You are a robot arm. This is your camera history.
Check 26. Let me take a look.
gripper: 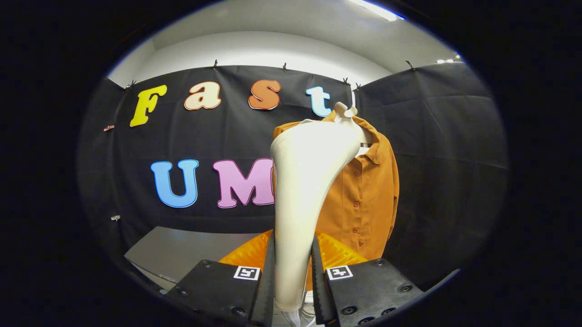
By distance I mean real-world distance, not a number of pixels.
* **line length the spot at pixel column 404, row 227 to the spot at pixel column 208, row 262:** 103.0 centimeters.
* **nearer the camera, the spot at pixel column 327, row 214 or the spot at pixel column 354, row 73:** The spot at pixel column 327, row 214.
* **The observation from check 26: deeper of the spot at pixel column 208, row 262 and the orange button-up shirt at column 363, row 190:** The orange button-up shirt at column 363, row 190.
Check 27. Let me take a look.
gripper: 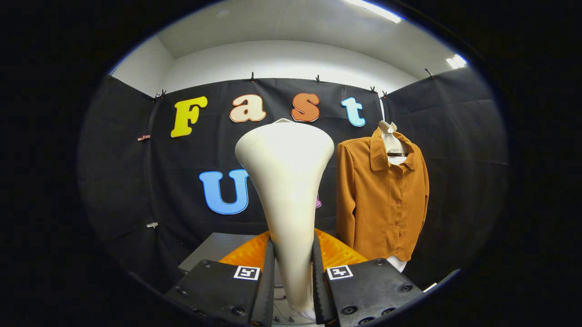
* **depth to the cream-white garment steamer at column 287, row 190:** 11.0 centimeters.
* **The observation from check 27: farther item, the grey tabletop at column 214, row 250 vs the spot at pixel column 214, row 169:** The spot at pixel column 214, row 169.
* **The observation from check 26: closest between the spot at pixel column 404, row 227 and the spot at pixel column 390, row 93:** The spot at pixel column 404, row 227.
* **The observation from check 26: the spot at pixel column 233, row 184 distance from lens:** 78.7 centimeters.
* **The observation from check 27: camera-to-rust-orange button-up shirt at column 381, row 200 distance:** 41.6 centimeters.
